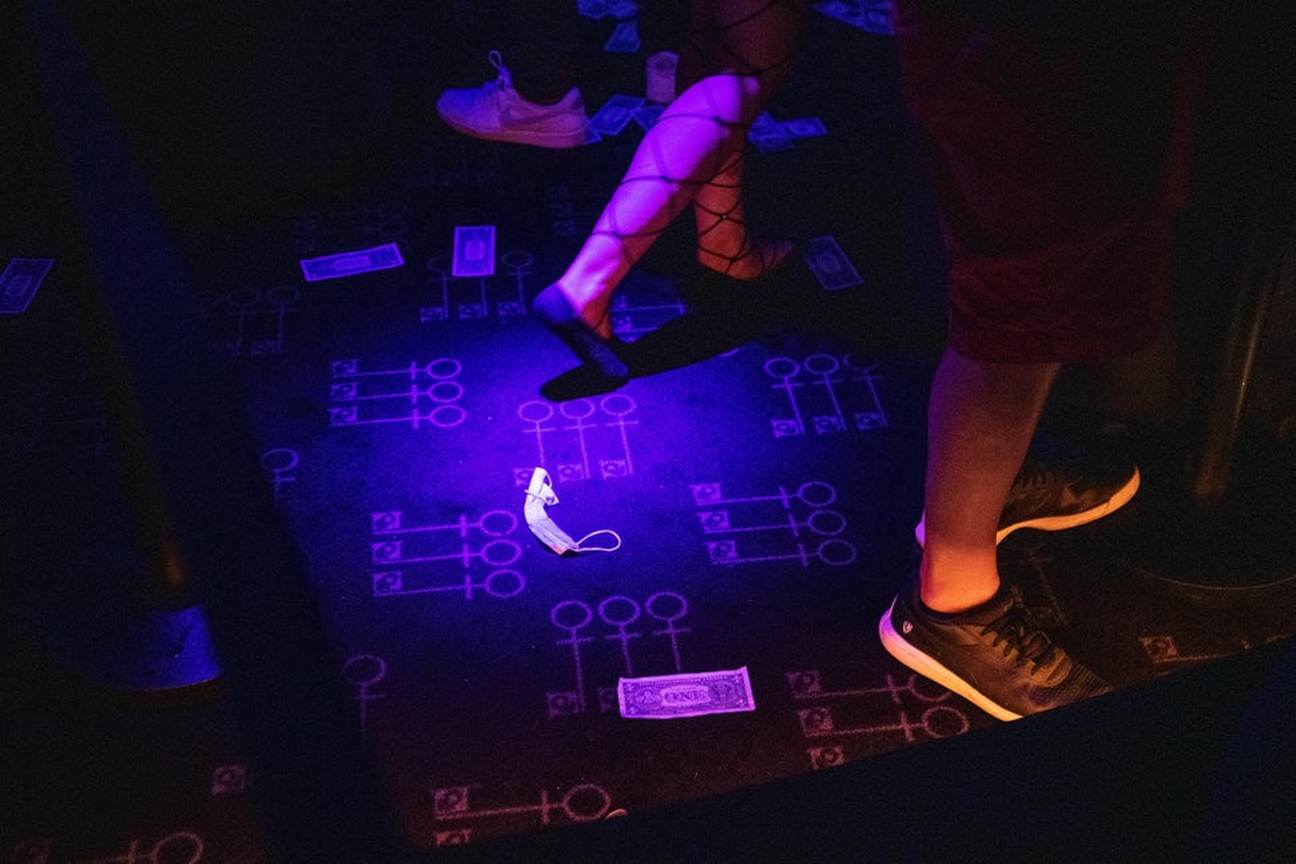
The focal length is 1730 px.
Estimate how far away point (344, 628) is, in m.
2.04
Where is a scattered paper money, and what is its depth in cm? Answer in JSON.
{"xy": [686, 695], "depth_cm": 197.5}
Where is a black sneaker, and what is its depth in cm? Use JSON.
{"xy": [988, 655], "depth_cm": 195.5}
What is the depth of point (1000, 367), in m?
1.79
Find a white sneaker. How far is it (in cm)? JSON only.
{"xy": [513, 114], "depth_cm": 288.0}
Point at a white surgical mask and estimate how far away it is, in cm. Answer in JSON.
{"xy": [547, 525], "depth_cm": 216.0}
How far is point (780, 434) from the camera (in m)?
2.30
